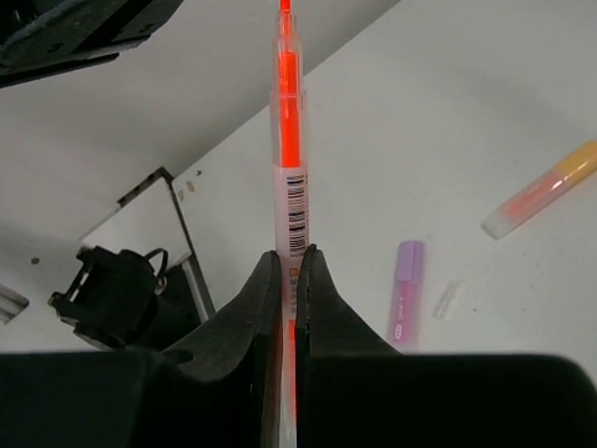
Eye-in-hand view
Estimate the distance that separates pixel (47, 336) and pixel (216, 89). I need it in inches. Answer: 16.6in
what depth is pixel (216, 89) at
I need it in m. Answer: 0.739m
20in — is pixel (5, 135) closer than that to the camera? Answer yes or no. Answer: no
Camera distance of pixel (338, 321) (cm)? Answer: 9.2cm
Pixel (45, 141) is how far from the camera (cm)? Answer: 69.7cm
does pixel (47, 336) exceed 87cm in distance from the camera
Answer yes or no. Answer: no
